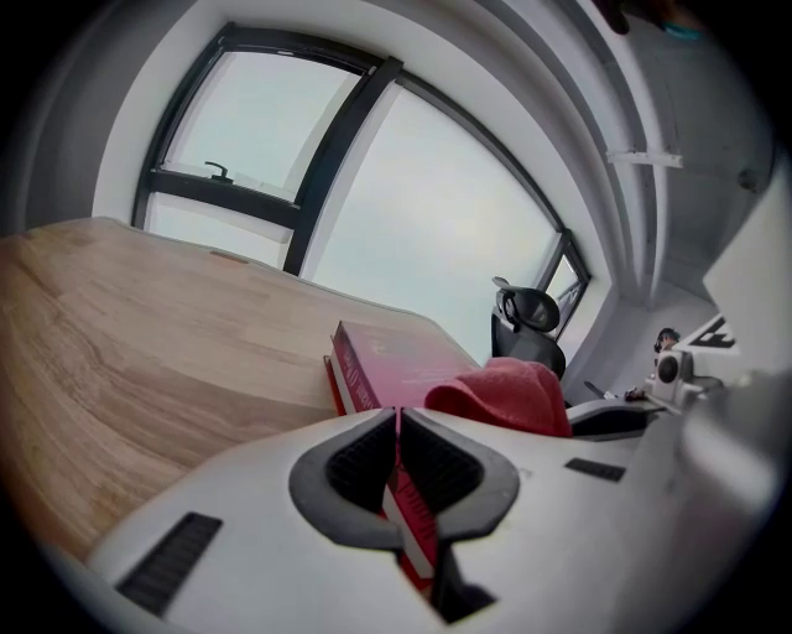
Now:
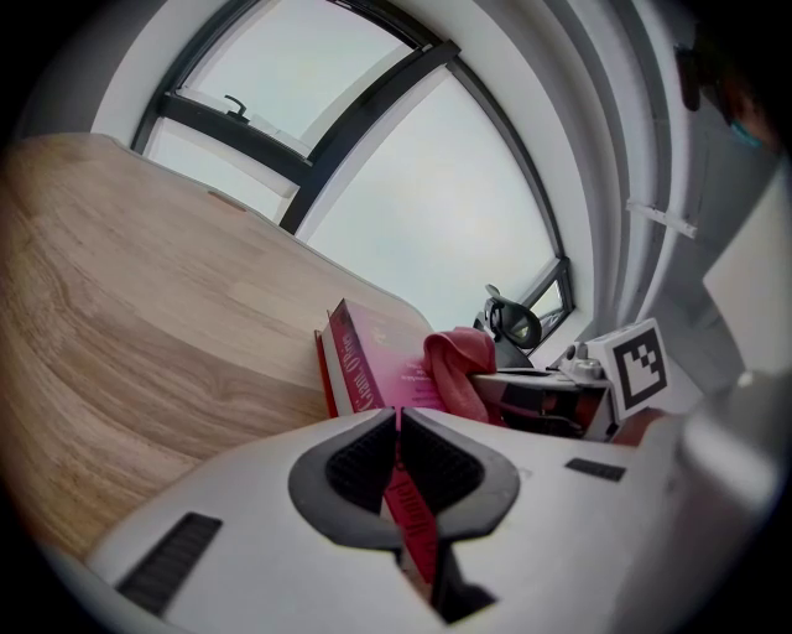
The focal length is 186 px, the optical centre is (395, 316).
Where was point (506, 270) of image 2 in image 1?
[511, 259]
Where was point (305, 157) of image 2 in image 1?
[291, 202]
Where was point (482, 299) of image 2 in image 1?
[491, 292]
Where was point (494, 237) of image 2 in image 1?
[489, 229]
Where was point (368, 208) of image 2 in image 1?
[361, 234]
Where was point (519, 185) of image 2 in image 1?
[498, 173]
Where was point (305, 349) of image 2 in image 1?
[315, 374]
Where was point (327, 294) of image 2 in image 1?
[331, 321]
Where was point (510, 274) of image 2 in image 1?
[516, 261]
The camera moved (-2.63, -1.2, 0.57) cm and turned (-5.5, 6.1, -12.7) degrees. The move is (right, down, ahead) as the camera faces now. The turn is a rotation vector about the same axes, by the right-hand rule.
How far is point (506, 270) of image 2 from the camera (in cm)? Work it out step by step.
In image 1: (511, 259)
Lens distortion: too large to triangulate
Depth ≈ 120.4 cm
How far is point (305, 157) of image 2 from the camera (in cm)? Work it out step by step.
In image 1: (291, 202)
Lens distortion: too large to triangulate
Depth ≈ 55.7 cm
